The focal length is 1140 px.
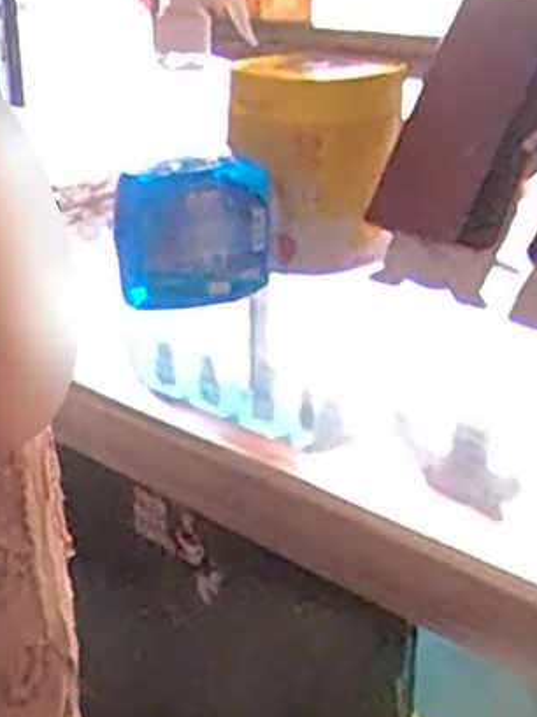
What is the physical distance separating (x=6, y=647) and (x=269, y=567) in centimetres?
30.8

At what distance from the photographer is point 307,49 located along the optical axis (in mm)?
809

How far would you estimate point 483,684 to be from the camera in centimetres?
52.9

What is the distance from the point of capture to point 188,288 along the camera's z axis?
0.712m

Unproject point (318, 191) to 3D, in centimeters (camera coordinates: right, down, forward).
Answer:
(3.2, -10.9, 75.7)

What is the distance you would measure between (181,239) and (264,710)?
28.8cm

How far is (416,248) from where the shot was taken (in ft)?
2.443

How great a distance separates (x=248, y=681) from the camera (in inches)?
22.73

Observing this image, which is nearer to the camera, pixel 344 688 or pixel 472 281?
pixel 344 688

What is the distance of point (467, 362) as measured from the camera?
710 millimetres

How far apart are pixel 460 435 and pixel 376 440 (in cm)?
6.3

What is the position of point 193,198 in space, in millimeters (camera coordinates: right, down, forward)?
(-46, -97, 695)

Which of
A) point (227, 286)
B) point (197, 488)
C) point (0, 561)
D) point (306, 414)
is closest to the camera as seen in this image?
point (0, 561)

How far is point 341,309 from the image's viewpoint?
77.9cm

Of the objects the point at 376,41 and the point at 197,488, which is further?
the point at 376,41

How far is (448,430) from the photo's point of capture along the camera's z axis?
28.12 inches

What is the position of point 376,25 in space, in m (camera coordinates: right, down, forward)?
(0.073, -0.229, 0.801)

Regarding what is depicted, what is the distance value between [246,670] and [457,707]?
0.344ft

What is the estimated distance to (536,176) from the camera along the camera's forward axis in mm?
712

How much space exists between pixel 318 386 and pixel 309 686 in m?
0.268

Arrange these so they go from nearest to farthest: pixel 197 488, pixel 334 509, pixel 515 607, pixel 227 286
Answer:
1. pixel 515 607
2. pixel 334 509
3. pixel 197 488
4. pixel 227 286

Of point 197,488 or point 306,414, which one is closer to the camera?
point 197,488
